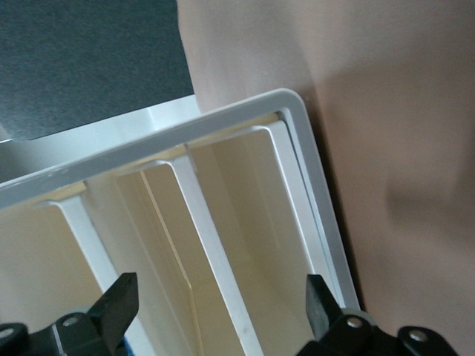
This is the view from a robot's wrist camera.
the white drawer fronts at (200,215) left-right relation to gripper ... left
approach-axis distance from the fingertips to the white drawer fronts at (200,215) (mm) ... 22
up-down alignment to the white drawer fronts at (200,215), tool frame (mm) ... up 39
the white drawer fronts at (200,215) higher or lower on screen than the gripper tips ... higher
